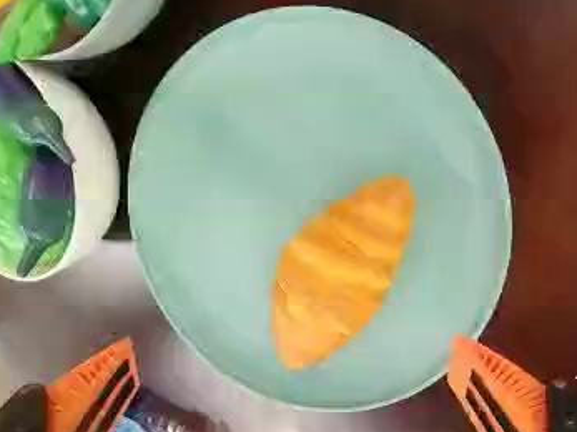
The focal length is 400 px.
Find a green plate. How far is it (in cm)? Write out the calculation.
Pixel: (243, 105)
Edges: (320, 7), (320, 409)
Size in pixels = 409 − 7 = 402 px
True size ≈ 25.2 cm
Depth = focal length × true size / size in pixels = 400 × 25.2 / 402 = 25.1 cm
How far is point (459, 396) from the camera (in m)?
0.176
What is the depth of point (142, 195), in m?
0.293
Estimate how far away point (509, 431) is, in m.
0.134
